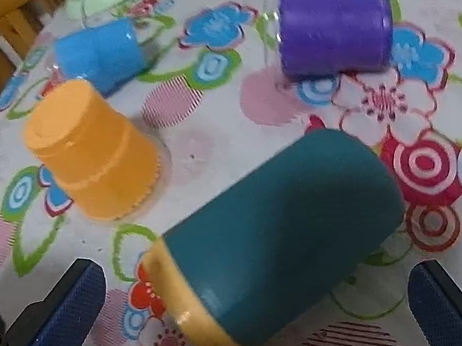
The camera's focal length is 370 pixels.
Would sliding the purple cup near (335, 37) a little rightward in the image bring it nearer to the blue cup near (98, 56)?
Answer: no
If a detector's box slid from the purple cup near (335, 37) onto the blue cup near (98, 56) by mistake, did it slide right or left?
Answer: left
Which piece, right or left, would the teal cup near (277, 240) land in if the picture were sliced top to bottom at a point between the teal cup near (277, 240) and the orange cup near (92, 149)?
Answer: right
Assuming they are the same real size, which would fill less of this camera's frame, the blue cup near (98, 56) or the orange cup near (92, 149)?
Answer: the blue cup
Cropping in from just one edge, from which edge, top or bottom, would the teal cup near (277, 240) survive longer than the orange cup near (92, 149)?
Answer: top
